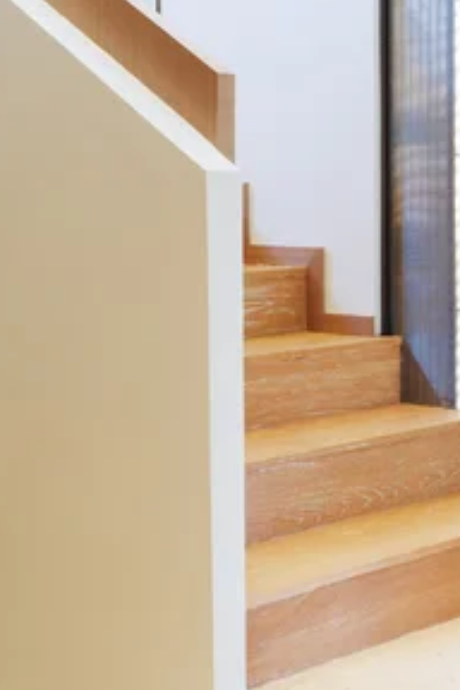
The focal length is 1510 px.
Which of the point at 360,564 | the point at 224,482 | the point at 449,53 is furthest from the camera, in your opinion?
the point at 449,53

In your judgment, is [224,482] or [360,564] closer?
[224,482]

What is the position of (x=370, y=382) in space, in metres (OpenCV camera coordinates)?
(0.33, 0.09, 3.53)

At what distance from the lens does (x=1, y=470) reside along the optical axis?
2.68 meters

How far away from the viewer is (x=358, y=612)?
2673 millimetres

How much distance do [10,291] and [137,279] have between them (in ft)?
1.12

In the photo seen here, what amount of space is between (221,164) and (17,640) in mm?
938

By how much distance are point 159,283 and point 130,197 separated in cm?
15

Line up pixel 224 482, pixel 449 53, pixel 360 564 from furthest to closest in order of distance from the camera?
pixel 449 53, pixel 360 564, pixel 224 482

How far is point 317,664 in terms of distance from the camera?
260 centimetres

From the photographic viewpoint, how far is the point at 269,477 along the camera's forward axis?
2.90m

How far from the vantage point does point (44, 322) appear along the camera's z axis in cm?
256

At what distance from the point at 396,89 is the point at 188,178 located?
1.43m

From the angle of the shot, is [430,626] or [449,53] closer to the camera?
[430,626]

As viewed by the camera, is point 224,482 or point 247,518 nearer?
point 224,482

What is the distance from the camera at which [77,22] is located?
259cm

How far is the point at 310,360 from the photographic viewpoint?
11.1 ft

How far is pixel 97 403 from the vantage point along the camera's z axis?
2462 millimetres

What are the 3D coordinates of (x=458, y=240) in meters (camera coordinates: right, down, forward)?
(0.53, -0.24, 3.47)

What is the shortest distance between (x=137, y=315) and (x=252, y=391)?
89 centimetres

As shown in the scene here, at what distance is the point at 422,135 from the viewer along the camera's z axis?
351 cm

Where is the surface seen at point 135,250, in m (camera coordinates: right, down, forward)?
(-0.15, -0.15, 2.37)

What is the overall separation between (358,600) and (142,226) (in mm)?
789
